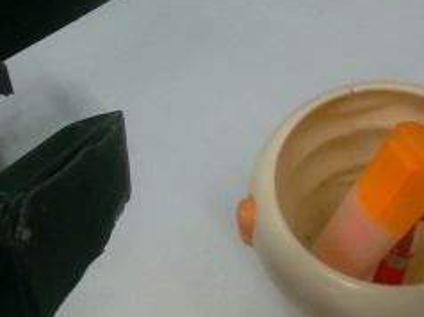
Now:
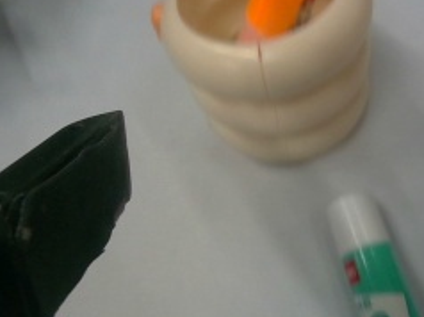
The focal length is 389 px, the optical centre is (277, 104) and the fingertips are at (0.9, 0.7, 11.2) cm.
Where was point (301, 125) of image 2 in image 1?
out of view
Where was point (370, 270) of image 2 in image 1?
out of view
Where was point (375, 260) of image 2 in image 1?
out of view
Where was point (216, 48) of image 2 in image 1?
[347, 282]
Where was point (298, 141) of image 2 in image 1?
out of view
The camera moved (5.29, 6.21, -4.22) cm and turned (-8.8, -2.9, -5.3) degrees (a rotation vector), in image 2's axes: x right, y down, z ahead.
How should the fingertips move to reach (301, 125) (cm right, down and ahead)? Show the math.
Match in image 1: out of view, so can't triangulate
Depth by eye ≈ 19.2 cm
Right of the camera = (x − centre x) × depth / focal length = (301 − 277) × 19.2 / 389 = 1.2 cm
Down from the camera = (y − centre y) × depth / focal length = (125 − 104) × 19.2 / 389 = 1.0 cm
From the fingertips = (right, down, depth) − fingertips = (1.2, 1.0, 19.2) − (0.9, 0.7, 11.2) = (0.3, 0.3, 8.0) cm
Between the fingers? no
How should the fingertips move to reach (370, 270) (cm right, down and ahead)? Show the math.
Match in image 1: out of view, so can't triangulate
Depth by eye ≈ 17.1 cm
Right of the camera = (x − centre x) × depth / focal length = (370 − 277) × 17.1 / 389 = 4.1 cm
Down from the camera = (y − centre y) × depth / focal length = (270 − 104) × 17.1 / 389 = 7.3 cm
From the fingertips = (right, down, depth) − fingertips = (4.1, 7.3, 17.1) − (0.9, 0.7, 11.2) = (3.2, 6.6, 5.9) cm
Between the fingers? no
